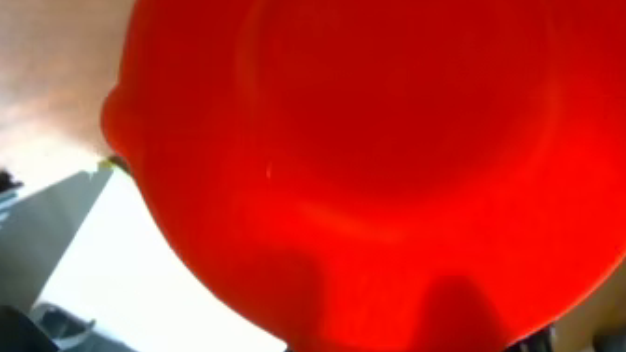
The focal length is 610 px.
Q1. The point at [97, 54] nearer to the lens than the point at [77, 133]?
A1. yes

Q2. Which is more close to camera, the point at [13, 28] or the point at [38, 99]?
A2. the point at [13, 28]

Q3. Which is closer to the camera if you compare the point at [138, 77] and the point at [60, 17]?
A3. the point at [138, 77]

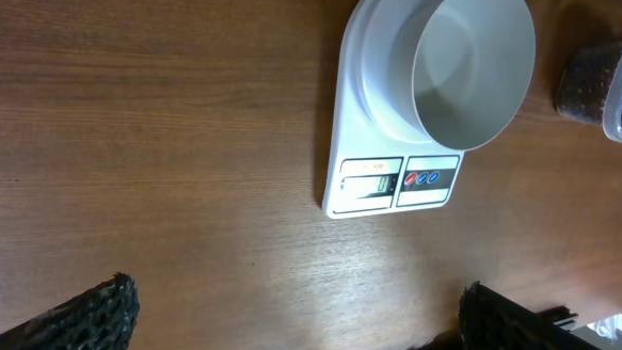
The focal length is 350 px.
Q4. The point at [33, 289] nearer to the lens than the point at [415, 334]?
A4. yes

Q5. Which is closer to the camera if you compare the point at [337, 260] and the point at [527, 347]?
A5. the point at [527, 347]

